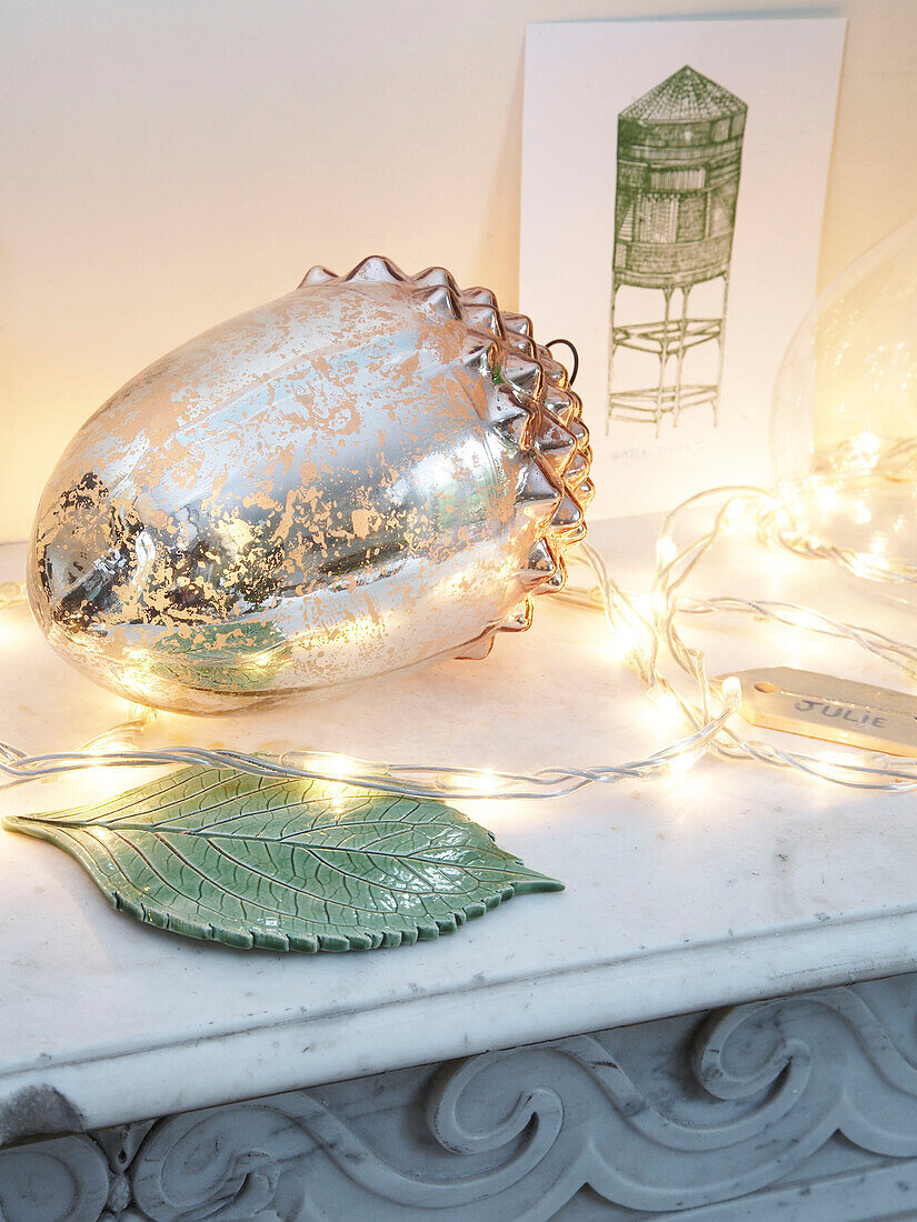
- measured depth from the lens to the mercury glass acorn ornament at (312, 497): 509mm.
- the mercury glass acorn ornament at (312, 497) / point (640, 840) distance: 146mm.
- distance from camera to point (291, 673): 526mm.
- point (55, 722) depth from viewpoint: 574mm.
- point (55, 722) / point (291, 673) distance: 100mm.
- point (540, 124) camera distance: 687mm.
